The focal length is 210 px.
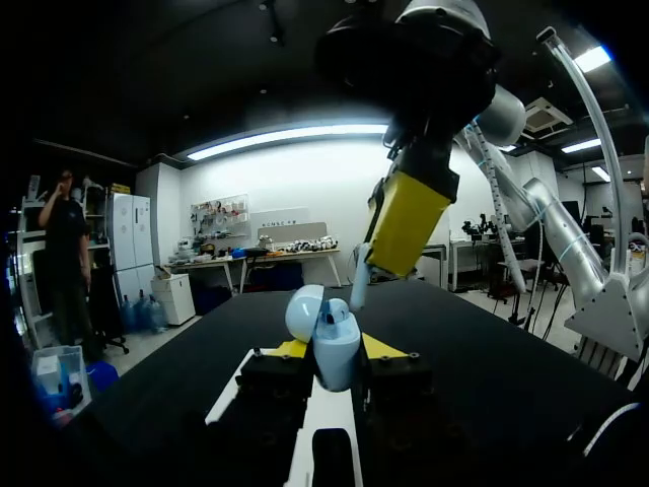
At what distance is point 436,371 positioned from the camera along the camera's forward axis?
0.765 feet

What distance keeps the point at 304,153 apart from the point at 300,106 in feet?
2.630

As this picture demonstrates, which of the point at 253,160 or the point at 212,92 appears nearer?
the point at 212,92

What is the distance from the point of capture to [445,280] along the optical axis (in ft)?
8.336

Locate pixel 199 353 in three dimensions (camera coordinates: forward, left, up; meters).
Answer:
(0.298, 0.256, -0.179)

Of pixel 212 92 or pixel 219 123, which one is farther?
pixel 219 123

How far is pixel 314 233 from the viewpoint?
3105mm

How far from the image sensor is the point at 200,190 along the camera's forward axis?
305.7 cm

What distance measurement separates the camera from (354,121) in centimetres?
254.3

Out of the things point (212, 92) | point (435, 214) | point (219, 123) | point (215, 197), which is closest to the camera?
point (435, 214)

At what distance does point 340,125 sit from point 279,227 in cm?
173.3

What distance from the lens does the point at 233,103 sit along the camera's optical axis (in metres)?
2.351

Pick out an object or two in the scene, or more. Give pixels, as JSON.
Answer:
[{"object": "lid", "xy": [302, 310]}]

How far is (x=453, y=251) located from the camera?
2685 millimetres

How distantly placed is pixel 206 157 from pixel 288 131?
5.675 feet

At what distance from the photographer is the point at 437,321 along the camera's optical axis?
39.1 centimetres

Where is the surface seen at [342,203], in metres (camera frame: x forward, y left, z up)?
(3.142, -0.040, 0.779)

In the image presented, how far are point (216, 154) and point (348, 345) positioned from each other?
4090 millimetres
